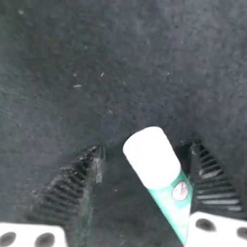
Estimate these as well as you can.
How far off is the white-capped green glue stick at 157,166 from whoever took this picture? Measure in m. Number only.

0.122

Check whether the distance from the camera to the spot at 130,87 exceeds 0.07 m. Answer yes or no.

yes

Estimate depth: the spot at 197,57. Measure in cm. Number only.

11.0

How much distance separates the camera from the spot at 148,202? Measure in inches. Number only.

5.8

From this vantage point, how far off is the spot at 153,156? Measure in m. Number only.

0.122

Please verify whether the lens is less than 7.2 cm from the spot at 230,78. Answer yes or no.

no

